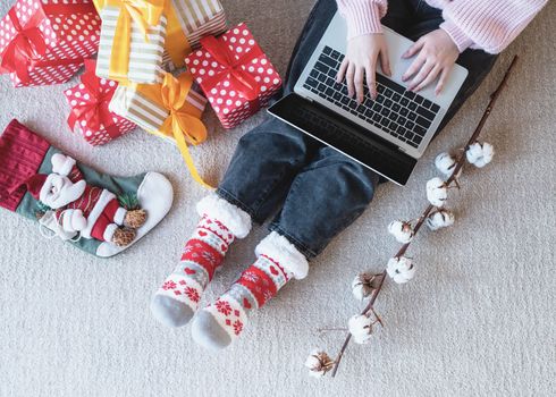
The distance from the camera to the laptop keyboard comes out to 1.67 metres.
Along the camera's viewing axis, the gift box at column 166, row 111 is 1.77 metres out.
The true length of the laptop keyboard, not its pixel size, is 0.27 metres.
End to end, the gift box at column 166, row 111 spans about 0.22 metres.
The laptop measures 0.31 metres across.
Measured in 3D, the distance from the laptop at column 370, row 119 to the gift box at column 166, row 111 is 0.45 metres.
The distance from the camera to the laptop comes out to 1.67 metres.
